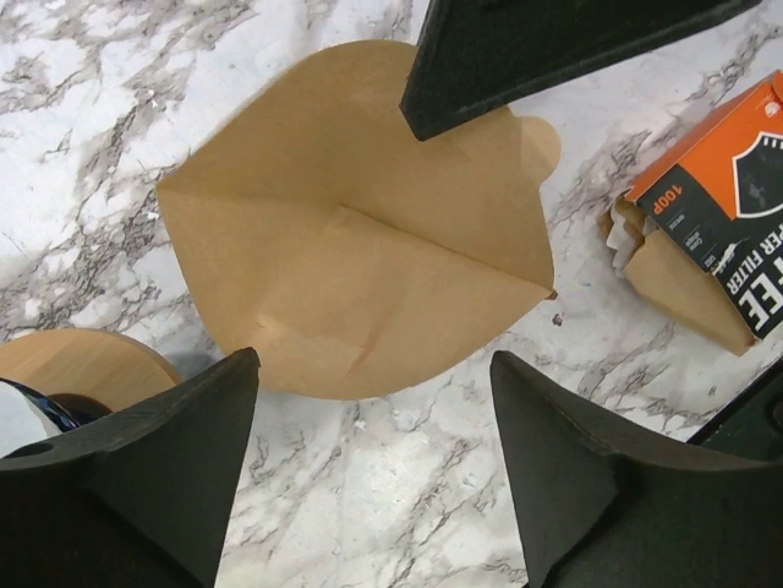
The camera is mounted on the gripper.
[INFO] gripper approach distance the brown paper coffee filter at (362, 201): 41 mm
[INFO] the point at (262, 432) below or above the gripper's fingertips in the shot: below
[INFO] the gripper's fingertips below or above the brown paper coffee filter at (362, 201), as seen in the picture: below
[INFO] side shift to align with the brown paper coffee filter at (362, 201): left 4 mm
